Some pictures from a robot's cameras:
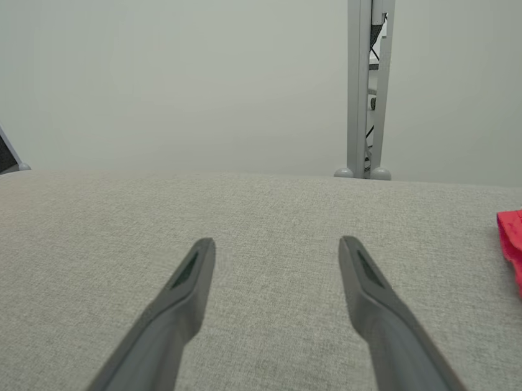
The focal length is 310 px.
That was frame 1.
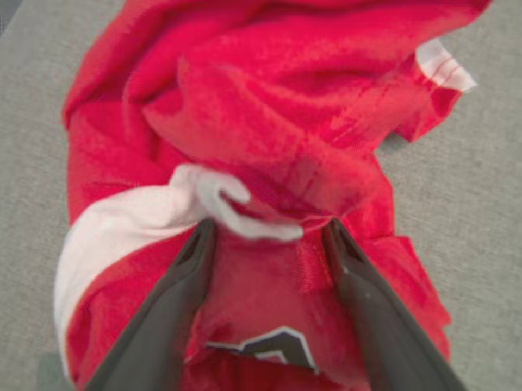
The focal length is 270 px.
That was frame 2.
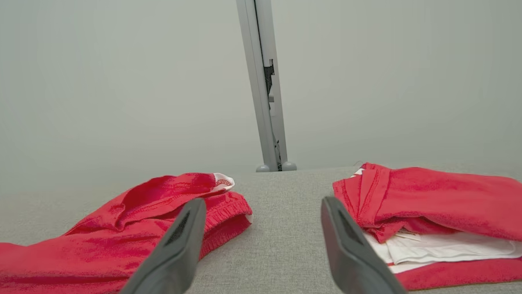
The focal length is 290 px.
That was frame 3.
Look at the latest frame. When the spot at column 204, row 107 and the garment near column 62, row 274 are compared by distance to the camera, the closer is the garment near column 62, row 274.
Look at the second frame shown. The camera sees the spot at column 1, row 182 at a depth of twelve centimetres.
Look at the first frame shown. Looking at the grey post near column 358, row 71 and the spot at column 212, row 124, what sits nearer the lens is the grey post near column 358, row 71.
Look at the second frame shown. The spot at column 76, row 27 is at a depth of thirteen centimetres.
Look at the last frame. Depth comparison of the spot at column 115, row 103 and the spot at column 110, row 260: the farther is the spot at column 115, row 103.
